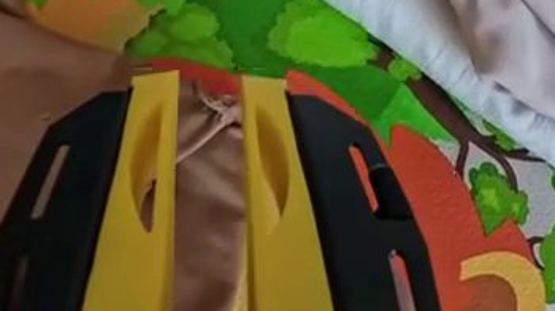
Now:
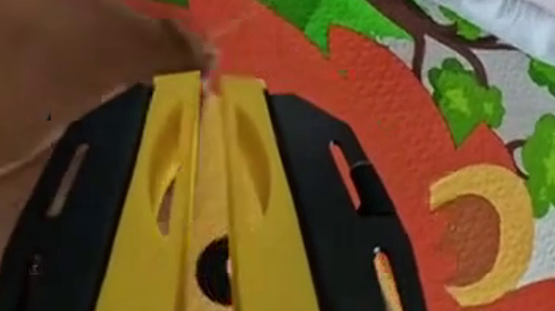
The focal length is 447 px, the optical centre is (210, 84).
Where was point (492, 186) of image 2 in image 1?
[513, 271]
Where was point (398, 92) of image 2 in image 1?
[442, 184]
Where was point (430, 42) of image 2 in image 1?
[473, 147]
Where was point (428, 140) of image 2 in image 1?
[463, 226]
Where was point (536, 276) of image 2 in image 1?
out of view
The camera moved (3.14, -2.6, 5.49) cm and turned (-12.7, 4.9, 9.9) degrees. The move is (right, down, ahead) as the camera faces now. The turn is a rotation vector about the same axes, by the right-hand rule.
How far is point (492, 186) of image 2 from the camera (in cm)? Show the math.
Match in image 1: (513, 271)
Lens distortion: too large to triangulate
Depth by eye ≈ 21.9 cm
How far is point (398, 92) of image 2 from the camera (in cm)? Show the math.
Match in image 1: (442, 184)
Lens distortion: too large to triangulate
Depth by eye ≈ 23.8 cm
